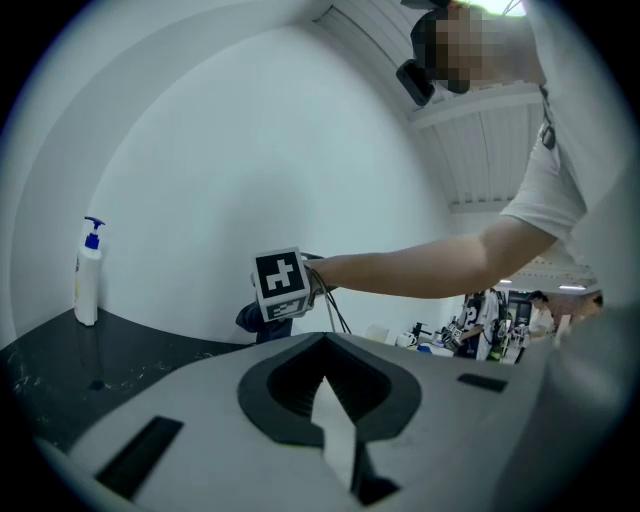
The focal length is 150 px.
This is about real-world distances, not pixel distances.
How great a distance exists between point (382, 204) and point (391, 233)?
0.171 m

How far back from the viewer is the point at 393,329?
0.894 metres

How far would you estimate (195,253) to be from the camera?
302 mm

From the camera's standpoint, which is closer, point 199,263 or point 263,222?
point 199,263

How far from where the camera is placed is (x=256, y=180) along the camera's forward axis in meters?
0.378

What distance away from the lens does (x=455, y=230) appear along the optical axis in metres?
2.269

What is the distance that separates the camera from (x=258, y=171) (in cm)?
37.9

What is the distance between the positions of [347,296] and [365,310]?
0.161 m

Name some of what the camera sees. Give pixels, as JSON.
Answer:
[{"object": "cloth", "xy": [253, 318]}]

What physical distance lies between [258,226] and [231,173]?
163mm

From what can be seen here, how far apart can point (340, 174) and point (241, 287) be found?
1.763ft

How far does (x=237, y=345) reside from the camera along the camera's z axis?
35.3 cm

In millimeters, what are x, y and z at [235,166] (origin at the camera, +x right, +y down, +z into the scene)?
(-230, -244, 340)

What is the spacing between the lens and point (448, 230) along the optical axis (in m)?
1.818

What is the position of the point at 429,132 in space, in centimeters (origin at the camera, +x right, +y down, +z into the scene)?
(125.1, -143.4, 121.5)

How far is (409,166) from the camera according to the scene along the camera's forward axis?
3.201ft

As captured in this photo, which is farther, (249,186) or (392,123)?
(392,123)

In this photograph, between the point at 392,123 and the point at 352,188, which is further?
the point at 392,123
